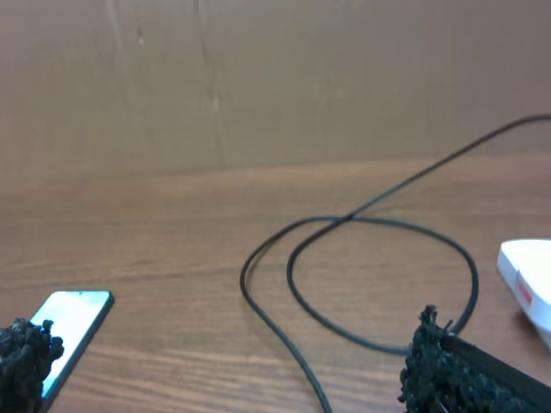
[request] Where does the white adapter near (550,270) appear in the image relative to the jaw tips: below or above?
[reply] In the image, the white adapter near (550,270) is above the jaw tips.
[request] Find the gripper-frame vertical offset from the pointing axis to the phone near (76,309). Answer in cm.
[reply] The up/down move of the end effector in its own frame that lines it up with the phone near (76,309) is 17.9 cm down.
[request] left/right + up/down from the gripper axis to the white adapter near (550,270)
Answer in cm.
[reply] It's 21.9 cm right and 7.6 cm down in the gripper's frame.
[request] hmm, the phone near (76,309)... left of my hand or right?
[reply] Left!
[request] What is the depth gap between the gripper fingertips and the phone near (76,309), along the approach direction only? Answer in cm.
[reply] 22.2 cm more.
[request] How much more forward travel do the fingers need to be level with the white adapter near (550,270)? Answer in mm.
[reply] 143 mm or so.
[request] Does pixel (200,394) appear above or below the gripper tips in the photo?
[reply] Pixel (200,394) appears below the gripper tips in the photo.
